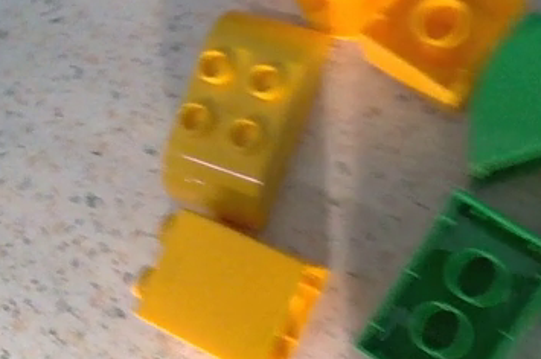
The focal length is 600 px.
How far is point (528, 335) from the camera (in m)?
0.16
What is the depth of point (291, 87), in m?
0.17
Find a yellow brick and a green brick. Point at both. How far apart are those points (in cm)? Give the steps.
Yellow brick: pixel (229, 291), depth ≈ 15.1 cm
Green brick: pixel (465, 301), depth ≈ 15.0 cm
Difference across the image ≈ 5.9 cm
Depth difference = 15.1 - 15.0 = 0.1 cm
Straight-line distance = sqrt(difference across the image^2 + depth difference^2) = sqrt(5.9^2 + 0.1^2) = 5.9 cm
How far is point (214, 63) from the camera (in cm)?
16.9
